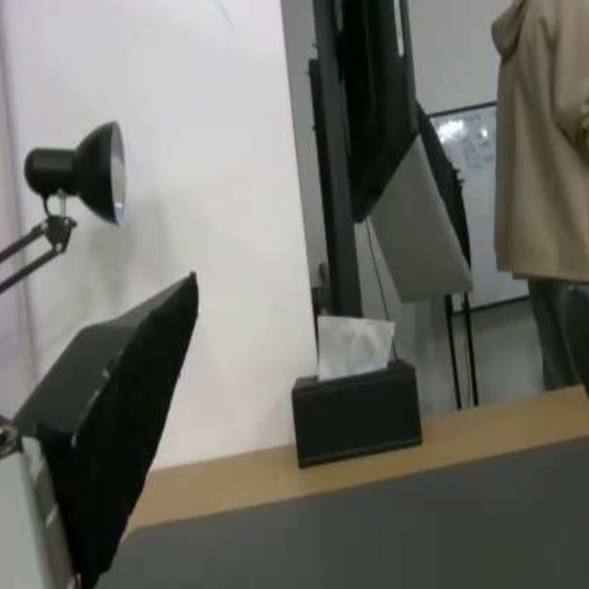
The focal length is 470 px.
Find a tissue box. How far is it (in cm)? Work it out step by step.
Location: (357, 423)
Endpoints: (294, 425), (418, 402)
Size in pixels = sqrt((418 - 294)^2 + (425 - 402)^2) = 126 px
Actual size: about 19.7 cm
Distance = focal length * actual size / size in pixels = 470 * 19.7 / 126 = 73.5 cm
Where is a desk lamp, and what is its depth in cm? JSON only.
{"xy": [76, 171], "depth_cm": 71.6}
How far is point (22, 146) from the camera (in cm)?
88.7
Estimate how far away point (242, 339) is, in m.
0.905
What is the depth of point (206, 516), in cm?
62.0
